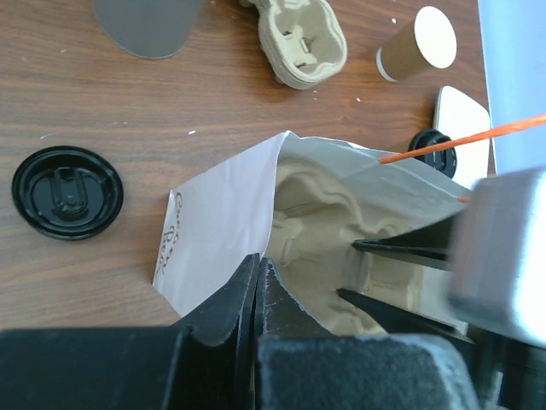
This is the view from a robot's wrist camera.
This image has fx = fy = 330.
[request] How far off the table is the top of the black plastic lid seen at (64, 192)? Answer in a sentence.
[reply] The top of the black plastic lid seen at (64, 192) is 1.8 inches above the table.
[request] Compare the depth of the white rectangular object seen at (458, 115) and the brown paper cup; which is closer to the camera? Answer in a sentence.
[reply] Of the white rectangular object seen at (458, 115) and the brown paper cup, the one in front from the camera's view is the brown paper cup.
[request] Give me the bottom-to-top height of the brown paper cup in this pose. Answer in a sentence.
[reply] The brown paper cup rises 3.7 inches from the table.
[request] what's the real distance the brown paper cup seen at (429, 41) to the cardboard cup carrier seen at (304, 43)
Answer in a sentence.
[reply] Measured point to point, the brown paper cup seen at (429, 41) and the cardboard cup carrier seen at (304, 43) are 7.3 inches apart.
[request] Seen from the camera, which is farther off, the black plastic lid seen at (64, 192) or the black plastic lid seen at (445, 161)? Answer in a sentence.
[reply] Between the black plastic lid seen at (64, 192) and the black plastic lid seen at (445, 161), the more distant from the lens is the black plastic lid seen at (445, 161).
